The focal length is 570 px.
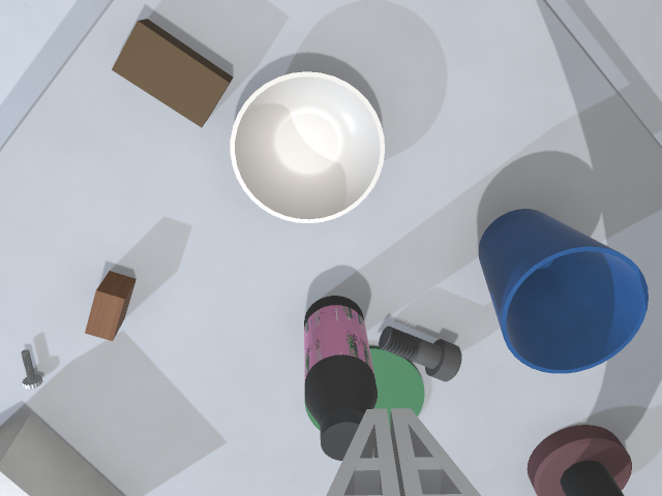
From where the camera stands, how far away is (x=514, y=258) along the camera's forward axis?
35.9cm

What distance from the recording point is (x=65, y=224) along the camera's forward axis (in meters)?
0.414

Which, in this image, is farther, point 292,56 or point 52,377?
point 52,377

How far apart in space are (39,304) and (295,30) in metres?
0.283

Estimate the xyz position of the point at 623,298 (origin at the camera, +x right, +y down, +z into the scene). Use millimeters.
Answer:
(188, 32, 367)

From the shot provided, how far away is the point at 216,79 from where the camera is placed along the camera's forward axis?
35.4cm

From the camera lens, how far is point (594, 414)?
1.681 feet

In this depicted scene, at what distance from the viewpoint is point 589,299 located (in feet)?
1.302

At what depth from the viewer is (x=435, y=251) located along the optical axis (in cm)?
43.7

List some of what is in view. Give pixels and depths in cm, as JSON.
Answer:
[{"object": "block", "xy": [172, 71], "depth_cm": 35.1}, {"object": "bowl", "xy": [307, 147], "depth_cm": 39.4}, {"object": "bolt", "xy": [423, 352], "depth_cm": 44.6}, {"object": "bottle", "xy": [337, 371], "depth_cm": 36.2}, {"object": "cup", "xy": [562, 293], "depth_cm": 41.9}]

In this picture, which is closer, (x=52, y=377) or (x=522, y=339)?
(x=522, y=339)

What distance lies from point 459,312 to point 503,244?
9.3 centimetres

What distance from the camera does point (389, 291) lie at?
0.450 meters

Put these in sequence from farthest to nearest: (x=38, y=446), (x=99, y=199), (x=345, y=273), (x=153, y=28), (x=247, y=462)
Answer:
(x=247, y=462)
(x=38, y=446)
(x=345, y=273)
(x=99, y=199)
(x=153, y=28)

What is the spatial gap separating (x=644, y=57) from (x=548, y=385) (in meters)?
0.758

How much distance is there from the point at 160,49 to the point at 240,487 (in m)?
0.390

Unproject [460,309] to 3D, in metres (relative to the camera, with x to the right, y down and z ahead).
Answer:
(0.105, 0.050, 0.460)

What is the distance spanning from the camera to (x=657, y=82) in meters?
1.009
